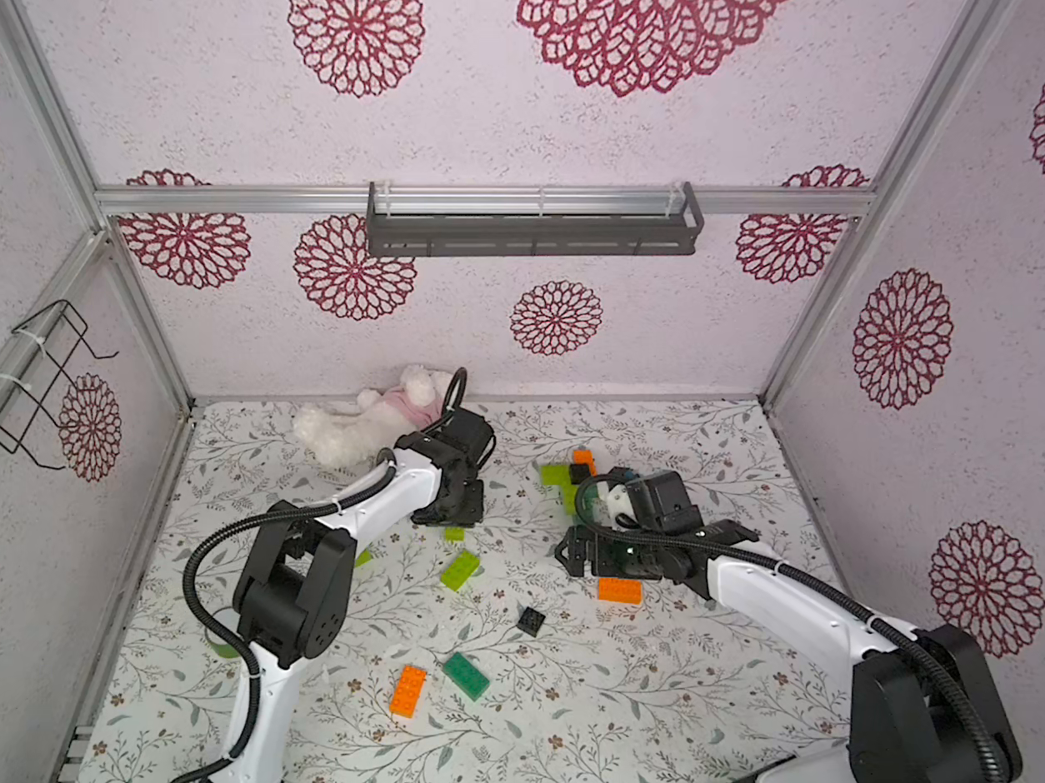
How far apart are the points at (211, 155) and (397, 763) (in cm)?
89.5
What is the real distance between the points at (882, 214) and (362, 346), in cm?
87.5
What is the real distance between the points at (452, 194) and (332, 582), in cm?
64.7
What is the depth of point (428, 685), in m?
0.880
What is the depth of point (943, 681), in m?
0.479
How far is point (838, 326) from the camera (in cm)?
107.9
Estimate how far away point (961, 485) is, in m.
0.830
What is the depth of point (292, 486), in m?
1.106
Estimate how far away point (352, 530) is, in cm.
58.3
